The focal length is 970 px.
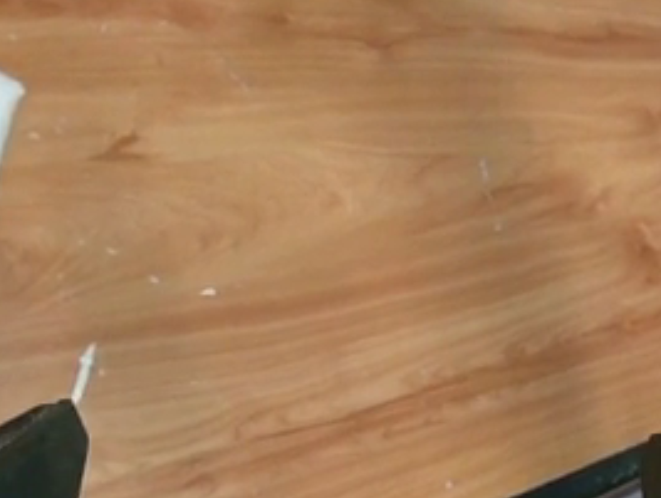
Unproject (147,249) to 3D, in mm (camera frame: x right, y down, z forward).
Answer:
(-77, 1, 412)

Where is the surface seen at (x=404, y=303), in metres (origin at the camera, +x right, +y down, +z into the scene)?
(0.038, 0.028, 0.490)

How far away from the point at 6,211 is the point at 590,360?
0.348 m

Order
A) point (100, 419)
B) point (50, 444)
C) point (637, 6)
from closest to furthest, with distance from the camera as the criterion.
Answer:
point (50, 444) → point (100, 419) → point (637, 6)

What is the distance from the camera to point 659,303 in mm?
619

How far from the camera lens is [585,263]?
58.0 cm

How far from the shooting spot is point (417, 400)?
0.485 metres

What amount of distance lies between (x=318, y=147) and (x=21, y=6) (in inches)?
5.86

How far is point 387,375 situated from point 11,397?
18.5 centimetres

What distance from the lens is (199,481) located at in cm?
40.6

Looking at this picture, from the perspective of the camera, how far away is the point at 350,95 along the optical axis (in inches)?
19.43

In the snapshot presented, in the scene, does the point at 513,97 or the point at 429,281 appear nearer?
the point at 429,281

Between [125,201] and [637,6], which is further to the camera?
[637,6]

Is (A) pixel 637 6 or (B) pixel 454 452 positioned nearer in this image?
(B) pixel 454 452

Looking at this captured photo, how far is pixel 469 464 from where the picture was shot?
497 millimetres

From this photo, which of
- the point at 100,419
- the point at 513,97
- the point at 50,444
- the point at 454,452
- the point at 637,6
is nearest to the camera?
the point at 50,444

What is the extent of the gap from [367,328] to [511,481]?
12.4cm

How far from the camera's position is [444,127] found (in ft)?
1.735

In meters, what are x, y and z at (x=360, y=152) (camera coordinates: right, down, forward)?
(0.015, -0.048, 0.490)

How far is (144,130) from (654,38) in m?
0.396

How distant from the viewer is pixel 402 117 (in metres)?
0.511

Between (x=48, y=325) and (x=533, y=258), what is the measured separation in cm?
28.6

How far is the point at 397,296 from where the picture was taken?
1.604 feet
